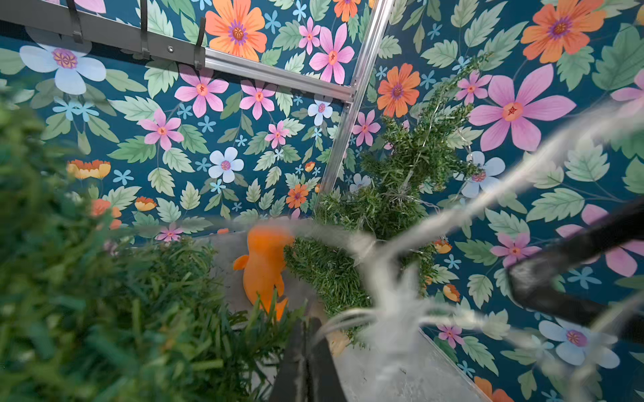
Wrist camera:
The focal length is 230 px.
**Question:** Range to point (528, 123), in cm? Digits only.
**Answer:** 39.5

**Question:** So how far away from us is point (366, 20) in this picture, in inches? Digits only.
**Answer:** 22.0

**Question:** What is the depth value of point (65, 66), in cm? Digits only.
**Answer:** 33.4

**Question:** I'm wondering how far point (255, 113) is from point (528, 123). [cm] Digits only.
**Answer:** 53.5

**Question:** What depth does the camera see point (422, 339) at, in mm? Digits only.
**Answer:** 509

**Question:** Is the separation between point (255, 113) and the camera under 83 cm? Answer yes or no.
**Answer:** Yes.

